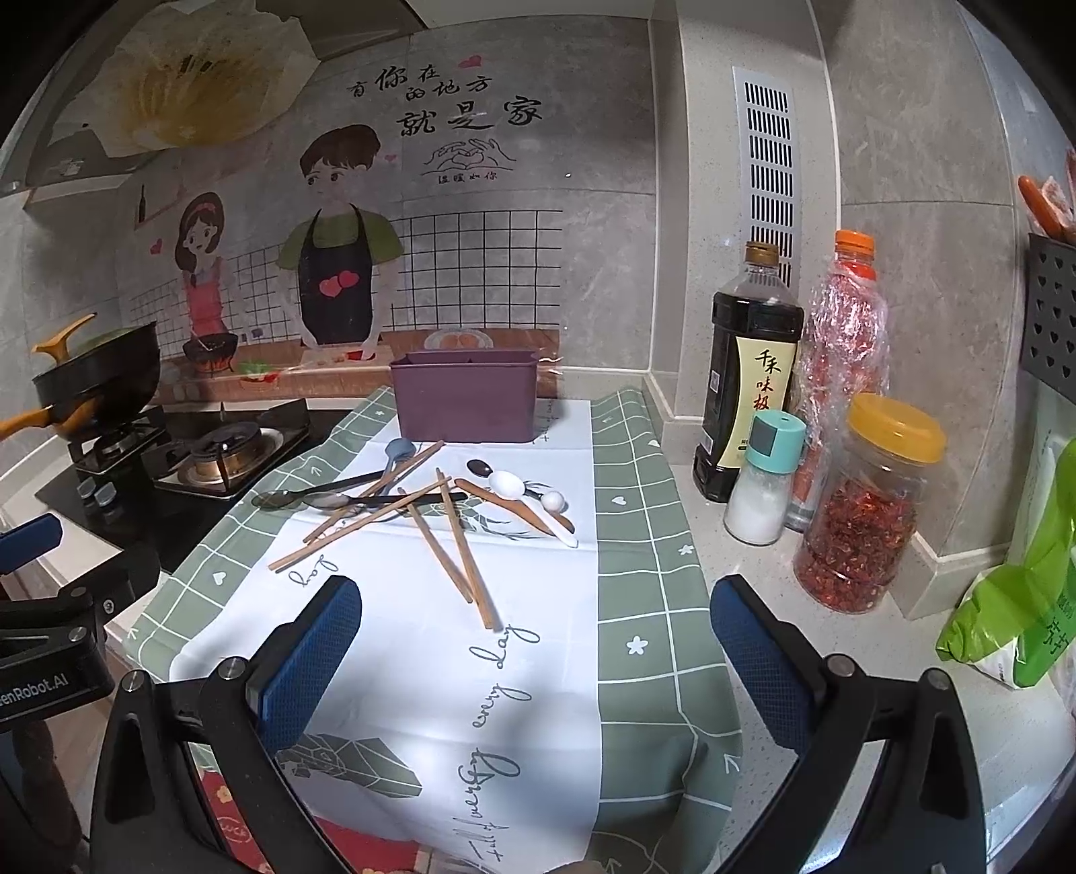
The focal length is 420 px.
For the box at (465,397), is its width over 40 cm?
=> no
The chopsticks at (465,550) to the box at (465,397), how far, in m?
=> 0.234 m
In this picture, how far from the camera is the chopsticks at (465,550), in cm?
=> 33.1 cm
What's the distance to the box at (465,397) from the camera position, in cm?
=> 50.7 cm
